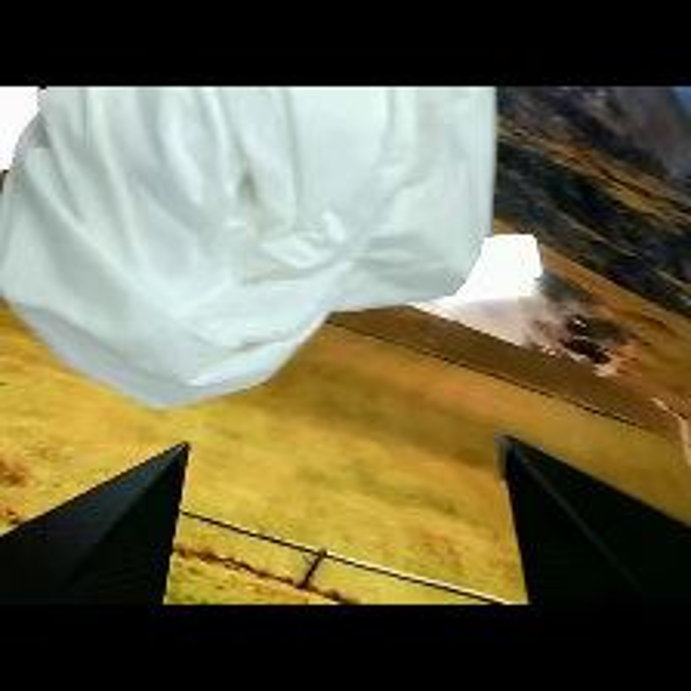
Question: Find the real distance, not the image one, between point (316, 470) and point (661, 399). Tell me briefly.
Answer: Around 255 mm.

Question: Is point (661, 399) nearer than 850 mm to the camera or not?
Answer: Yep

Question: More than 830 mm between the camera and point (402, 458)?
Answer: Nope

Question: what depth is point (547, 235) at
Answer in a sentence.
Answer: The camera is 522 mm from point (547, 235).

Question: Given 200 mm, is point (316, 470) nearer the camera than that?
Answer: Nope

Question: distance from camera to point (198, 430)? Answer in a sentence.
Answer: The camera is 459 mm from point (198, 430).

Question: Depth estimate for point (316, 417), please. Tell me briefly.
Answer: Roughly 471 mm from the viewpoint.

